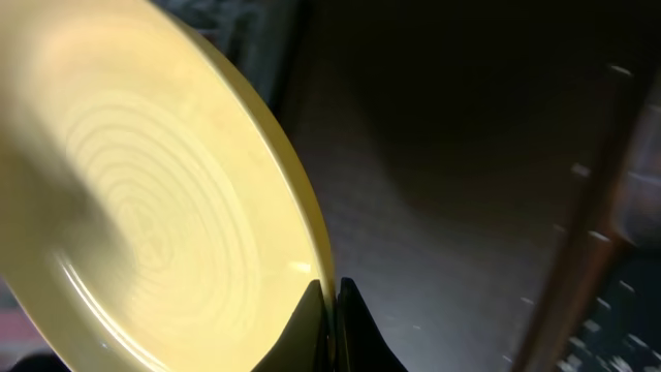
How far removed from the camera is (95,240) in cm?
16.5

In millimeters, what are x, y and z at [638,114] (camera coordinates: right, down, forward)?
(213, -48, 227)

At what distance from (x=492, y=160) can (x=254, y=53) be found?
0.832 ft

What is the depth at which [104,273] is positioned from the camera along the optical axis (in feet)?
0.55

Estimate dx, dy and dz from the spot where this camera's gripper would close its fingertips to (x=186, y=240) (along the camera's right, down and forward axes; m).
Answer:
(-0.059, -0.011, 0.046)

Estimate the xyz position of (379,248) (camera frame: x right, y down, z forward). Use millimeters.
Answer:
(50, 61, 319)

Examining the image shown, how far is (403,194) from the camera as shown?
0.31 metres

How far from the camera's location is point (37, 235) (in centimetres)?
17.1

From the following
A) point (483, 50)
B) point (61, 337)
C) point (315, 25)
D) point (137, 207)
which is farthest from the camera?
point (315, 25)

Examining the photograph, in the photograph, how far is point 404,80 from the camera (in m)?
0.32

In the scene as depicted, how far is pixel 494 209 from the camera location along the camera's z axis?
0.27 metres

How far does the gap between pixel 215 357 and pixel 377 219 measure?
8.04 inches

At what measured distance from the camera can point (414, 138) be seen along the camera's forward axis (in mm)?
310

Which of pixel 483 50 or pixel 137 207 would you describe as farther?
pixel 483 50

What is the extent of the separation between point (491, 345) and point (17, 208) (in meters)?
0.32

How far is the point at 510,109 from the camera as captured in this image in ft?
0.88

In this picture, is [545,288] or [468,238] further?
[468,238]

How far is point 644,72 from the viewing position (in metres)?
0.23

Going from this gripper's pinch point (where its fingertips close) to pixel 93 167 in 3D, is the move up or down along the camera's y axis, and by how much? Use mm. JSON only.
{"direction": "up", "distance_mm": 42}

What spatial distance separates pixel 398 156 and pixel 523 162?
103 mm

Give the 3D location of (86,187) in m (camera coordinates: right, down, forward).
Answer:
(-0.114, 0.001, 0.157)

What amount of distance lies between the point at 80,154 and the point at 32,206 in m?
0.05

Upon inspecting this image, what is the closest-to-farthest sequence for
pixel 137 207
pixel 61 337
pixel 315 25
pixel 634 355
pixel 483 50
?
pixel 137 207 < pixel 61 337 < pixel 634 355 < pixel 483 50 < pixel 315 25

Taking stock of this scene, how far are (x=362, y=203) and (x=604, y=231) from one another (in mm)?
189

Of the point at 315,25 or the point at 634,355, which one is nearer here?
the point at 634,355

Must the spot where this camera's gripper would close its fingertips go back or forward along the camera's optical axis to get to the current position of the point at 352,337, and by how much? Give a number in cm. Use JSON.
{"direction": "back", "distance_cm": 2.8}

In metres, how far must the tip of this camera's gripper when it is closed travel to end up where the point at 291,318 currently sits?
0.02
